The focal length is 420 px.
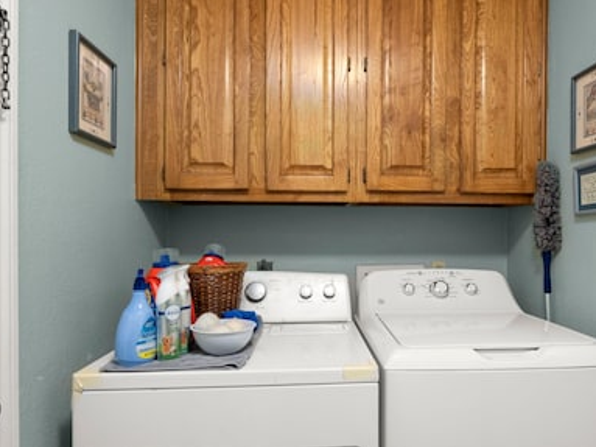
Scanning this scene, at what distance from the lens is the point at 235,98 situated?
1.62 meters

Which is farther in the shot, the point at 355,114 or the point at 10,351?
the point at 355,114

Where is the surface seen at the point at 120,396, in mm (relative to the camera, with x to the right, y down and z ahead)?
(-407, 403, 994)

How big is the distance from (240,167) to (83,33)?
2.03 feet

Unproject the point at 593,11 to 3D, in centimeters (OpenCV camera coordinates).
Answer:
(97, -69, 133)

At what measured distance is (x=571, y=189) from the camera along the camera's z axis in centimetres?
143

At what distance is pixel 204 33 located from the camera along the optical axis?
1622 millimetres

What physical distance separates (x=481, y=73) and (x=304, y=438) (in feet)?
4.76

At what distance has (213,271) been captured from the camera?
133cm

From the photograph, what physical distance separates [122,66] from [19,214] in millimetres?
747

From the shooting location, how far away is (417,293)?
1.57 m

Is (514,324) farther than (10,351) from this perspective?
Yes

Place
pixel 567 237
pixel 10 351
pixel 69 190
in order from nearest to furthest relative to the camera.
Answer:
pixel 10 351
pixel 69 190
pixel 567 237

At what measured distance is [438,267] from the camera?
1926 millimetres

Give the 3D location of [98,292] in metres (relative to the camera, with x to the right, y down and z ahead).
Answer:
(-0.62, 0.22, 1.36)

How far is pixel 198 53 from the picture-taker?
5.31ft

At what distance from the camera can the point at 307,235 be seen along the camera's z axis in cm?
195

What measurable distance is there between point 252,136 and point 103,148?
1.67ft

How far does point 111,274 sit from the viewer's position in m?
1.45

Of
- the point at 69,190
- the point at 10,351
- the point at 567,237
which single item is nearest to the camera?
the point at 10,351

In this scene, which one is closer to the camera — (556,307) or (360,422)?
(360,422)

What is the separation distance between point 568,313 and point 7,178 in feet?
5.66

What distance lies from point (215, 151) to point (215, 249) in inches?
14.7
